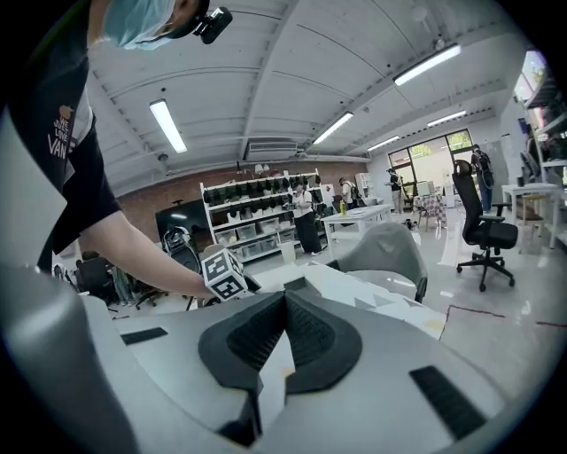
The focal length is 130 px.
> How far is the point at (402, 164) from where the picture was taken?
3811 millimeters
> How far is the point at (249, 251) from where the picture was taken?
2967 millimeters
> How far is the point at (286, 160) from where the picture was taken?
3849 millimeters
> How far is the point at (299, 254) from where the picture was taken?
2966 millimeters
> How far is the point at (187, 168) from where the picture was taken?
2809 millimeters
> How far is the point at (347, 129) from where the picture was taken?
3084 millimeters
